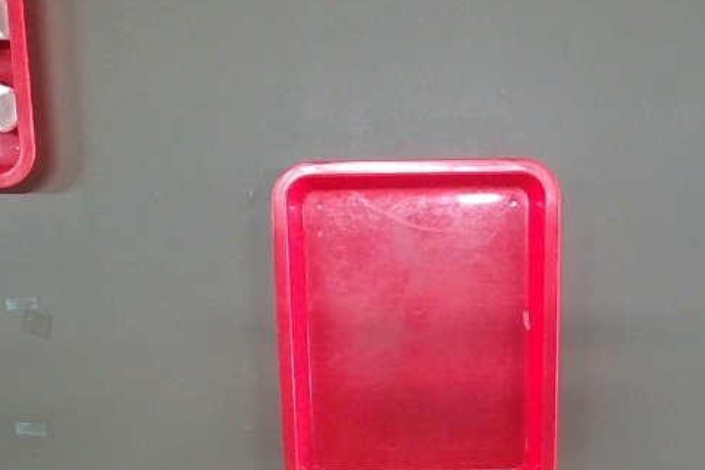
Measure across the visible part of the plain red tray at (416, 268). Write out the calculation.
Physical size ≈ 26.6 cm
Edges: (278, 334), (557, 331)
Apparent size = √((557 - 278)² + (334 - 331)²) = 279 px
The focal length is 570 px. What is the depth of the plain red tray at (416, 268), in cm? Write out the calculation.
Depth = focal length × physical size / apparent size = 570 × 26.6 / 279 = 54.3 cm
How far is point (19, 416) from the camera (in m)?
0.59
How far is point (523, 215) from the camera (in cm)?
55.1
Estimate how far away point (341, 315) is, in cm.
56.6
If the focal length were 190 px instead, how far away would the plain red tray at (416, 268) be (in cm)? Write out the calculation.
Depth = focal length × physical size / apparent size = 190 × 26.6 / 279 = 18.1 cm
